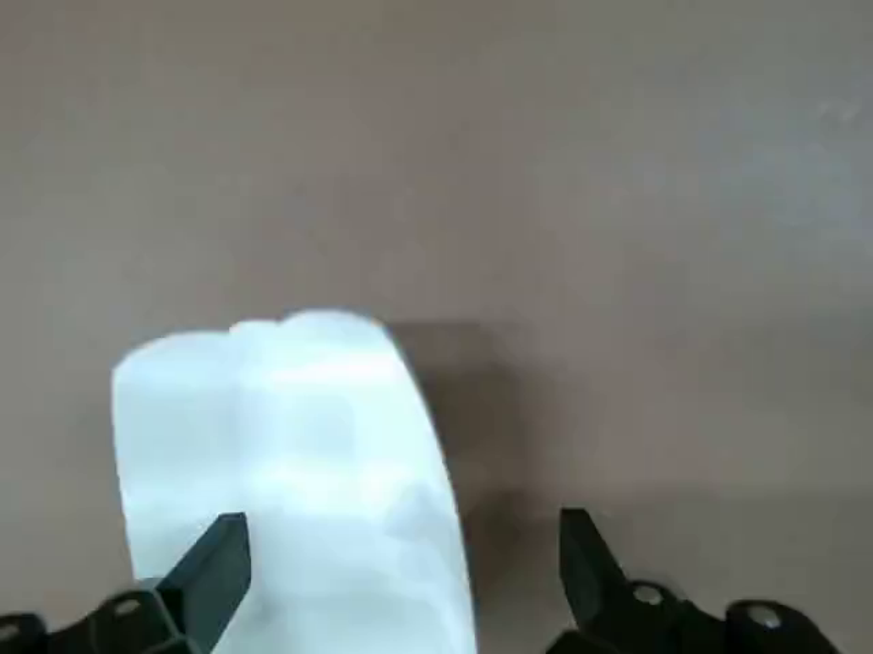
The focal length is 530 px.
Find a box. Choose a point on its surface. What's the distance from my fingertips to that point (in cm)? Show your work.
Where the fingertips would meet: at (409, 514), depth ~ 15.6 cm
Box: at (295, 450), depth ~ 14.7 cm
Forward = object depth - fingertip depth = 14.7 - 15.6 = -0.9 cm
Right of the fingertips ~ -3.1 cm
Down from the fingertips ~ -2.1 cm
Distance = sqrt(forward**2 + right**2 + down**2) = sqrt((-0.9)**2 + (-3.1)**2 + (-2.1)**2) = 3.9 cm
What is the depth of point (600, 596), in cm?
10.4
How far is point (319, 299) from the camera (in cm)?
19.3
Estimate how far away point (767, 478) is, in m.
0.165
